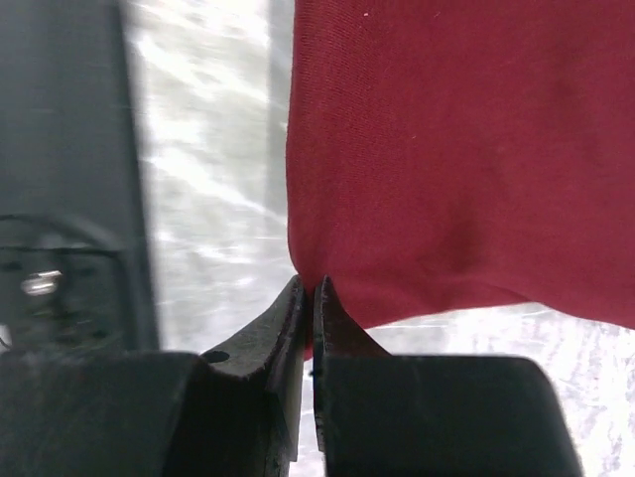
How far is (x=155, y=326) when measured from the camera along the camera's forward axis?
231 millimetres

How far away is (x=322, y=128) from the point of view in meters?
0.16

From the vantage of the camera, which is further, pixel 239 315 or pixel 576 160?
pixel 239 315

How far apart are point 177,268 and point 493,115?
182 mm

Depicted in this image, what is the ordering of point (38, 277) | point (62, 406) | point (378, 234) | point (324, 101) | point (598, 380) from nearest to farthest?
1. point (62, 406)
2. point (324, 101)
3. point (378, 234)
4. point (38, 277)
5. point (598, 380)

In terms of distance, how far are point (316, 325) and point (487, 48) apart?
0.483ft

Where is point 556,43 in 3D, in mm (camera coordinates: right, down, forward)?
(102, -85, 170)

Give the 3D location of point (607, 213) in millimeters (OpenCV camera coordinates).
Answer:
(146, -12, 200)

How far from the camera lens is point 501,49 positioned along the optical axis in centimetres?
17.0

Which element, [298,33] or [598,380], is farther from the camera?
[598,380]

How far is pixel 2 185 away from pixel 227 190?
0.11 m

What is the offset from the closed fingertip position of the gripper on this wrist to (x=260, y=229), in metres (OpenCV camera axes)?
(-0.029, -0.022, 0.060)

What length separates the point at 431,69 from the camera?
0.17 meters

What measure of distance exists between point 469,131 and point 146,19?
0.16 metres

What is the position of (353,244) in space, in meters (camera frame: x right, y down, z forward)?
(0.013, 0.004, 0.184)

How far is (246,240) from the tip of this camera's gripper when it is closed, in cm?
7.4

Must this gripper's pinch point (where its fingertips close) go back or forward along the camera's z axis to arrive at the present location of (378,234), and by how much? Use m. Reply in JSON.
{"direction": "forward", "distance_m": 0.039}

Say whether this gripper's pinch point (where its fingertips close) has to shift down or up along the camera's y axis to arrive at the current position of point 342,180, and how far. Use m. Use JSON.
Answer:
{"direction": "up", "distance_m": 0.043}

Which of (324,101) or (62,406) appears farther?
(324,101)

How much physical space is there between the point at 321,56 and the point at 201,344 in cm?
17.6

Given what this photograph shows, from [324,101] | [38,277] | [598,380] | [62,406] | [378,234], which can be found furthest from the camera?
[598,380]

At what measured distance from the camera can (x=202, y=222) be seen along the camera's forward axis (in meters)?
0.21

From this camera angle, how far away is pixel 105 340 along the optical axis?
22.5 centimetres

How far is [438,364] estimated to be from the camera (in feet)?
0.11

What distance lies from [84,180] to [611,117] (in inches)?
10.20

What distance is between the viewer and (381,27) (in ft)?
0.52

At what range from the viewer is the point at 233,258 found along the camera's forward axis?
216 millimetres
